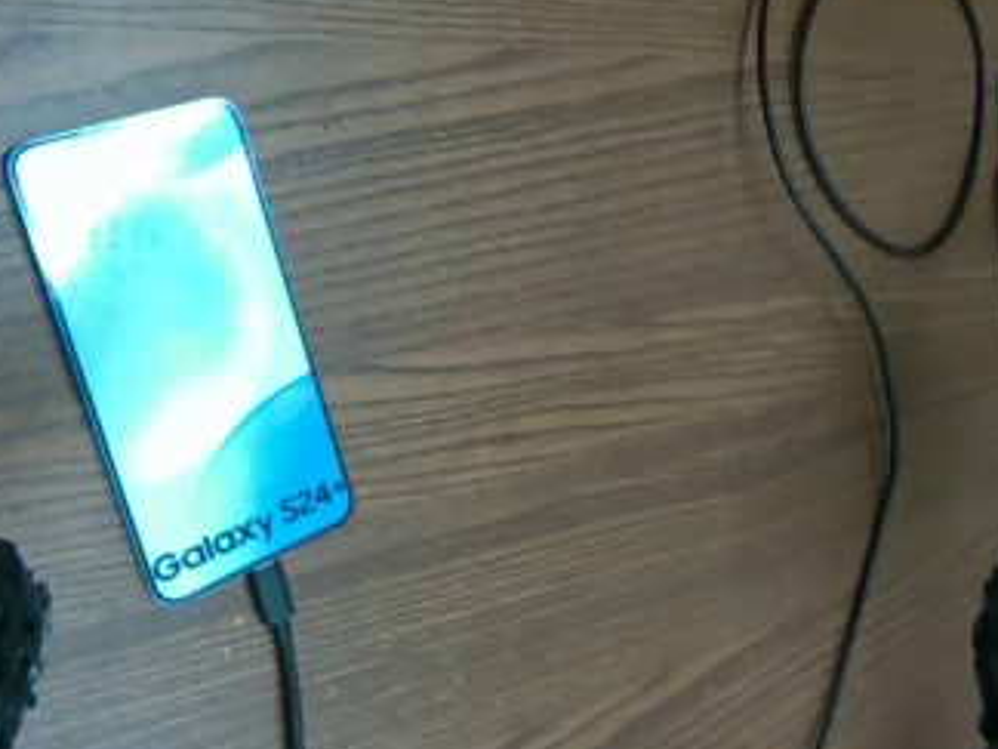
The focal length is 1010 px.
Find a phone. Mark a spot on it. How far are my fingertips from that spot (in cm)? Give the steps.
Where the fingertips would meet: pixel (513, 596), depth: about 9.5 cm
Phone: pixel (140, 198), depth: about 32.4 cm
Forward = object depth - fingertip depth = 32.4 - 9.5 = 22.9 cm
Right of the fingertips: about -12.3 cm
Down from the fingertips: about -4.8 cm
Distance = sqrt(forward^2 + right^2 + down^2) = sqrt(22.9^2 + (-12.3)^2 + (-4.8)^2) = 26.4 cm
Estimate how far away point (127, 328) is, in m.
0.32
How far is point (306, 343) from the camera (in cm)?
35.7
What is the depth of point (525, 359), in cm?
41.8
